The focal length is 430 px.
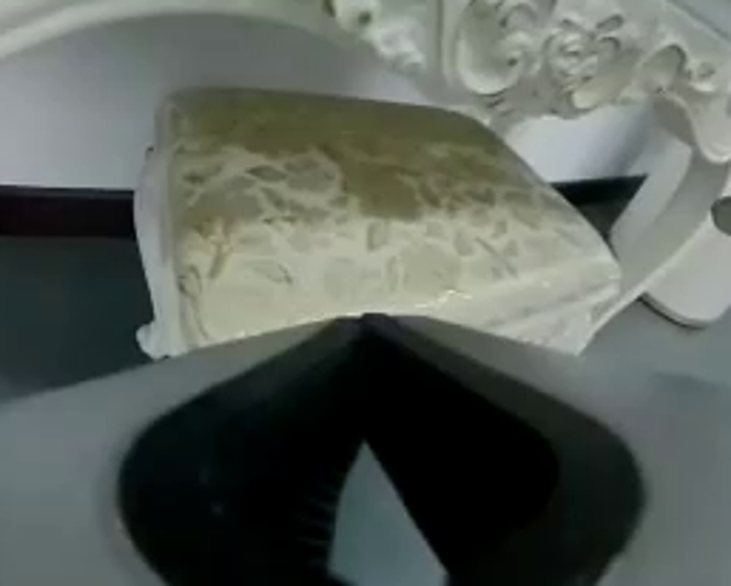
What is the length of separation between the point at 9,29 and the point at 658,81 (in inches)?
12.31

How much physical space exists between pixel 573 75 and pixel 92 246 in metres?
0.724

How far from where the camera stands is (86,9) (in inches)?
2.93

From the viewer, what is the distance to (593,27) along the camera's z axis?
158mm

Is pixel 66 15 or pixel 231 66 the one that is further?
pixel 231 66

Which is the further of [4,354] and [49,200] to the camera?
[49,200]

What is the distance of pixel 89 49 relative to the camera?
1.319ft

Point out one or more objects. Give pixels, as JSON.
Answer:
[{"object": "cushioned stool", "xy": [382, 217]}]

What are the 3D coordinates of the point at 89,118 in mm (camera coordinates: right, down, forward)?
(-376, -207, 479)

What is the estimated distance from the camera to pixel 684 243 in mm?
506

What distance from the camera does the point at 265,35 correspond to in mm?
476

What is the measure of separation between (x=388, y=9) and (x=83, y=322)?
0.633 meters

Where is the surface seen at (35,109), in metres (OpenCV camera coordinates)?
(-0.437, -0.202, 0.438)

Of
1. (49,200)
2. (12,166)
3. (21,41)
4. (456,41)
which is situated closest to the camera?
(21,41)

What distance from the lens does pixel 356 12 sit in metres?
0.109

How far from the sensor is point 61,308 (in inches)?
22.42

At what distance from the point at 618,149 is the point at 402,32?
4.313 ft

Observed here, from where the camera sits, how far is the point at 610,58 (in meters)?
0.180
